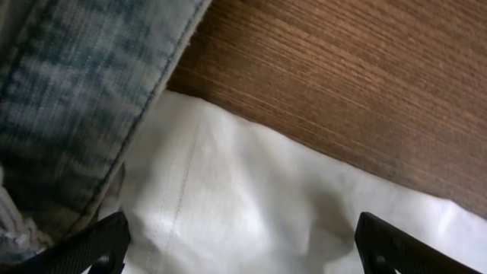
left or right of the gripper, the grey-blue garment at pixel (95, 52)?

It's left for the grey-blue garment at pixel (95, 52).

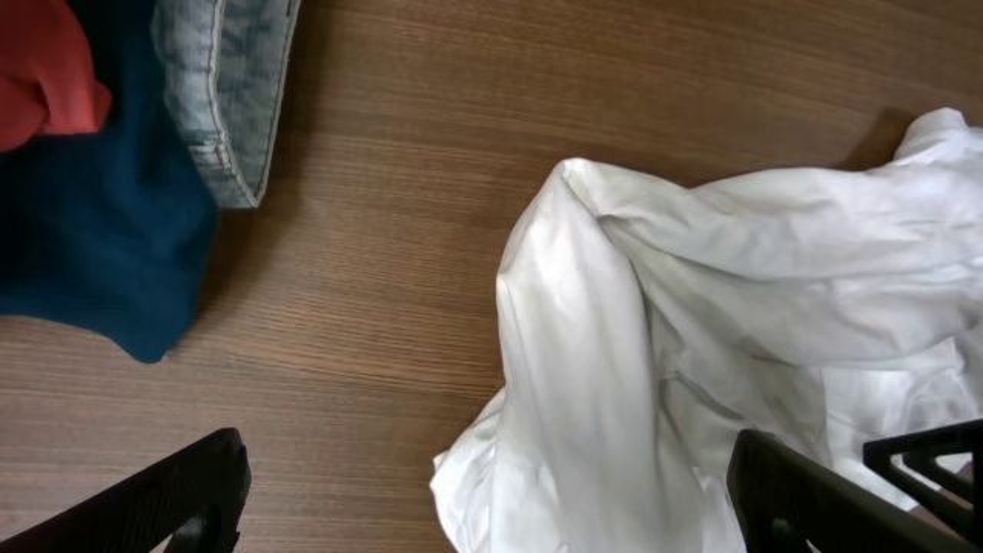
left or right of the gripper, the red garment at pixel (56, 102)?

It's left for the red garment at pixel (56, 102).

